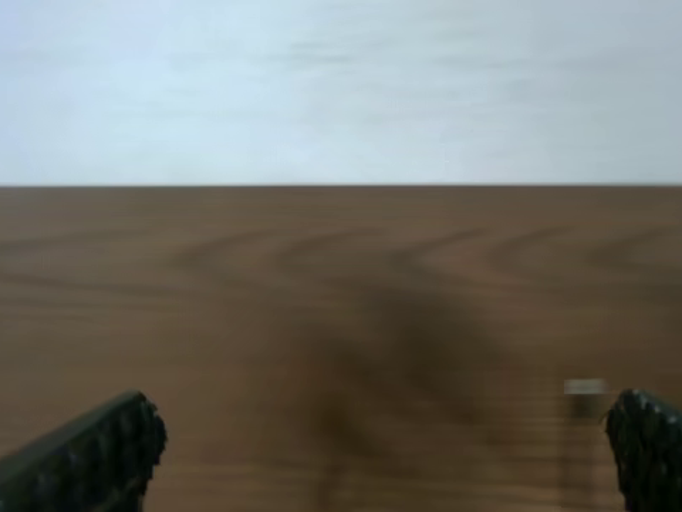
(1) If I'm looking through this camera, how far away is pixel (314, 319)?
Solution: Close to 0.392 m.
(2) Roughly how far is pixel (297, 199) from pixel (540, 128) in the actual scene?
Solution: Looks like 0.254 m.
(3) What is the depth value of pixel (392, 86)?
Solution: Approximately 0.409 m.
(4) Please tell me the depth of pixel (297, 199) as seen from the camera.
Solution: Estimated at 0.484 m.
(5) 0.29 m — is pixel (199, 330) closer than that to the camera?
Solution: nope
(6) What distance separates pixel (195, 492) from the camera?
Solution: The depth is 0.311 m.
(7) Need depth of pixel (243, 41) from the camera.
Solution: 0.385 m.
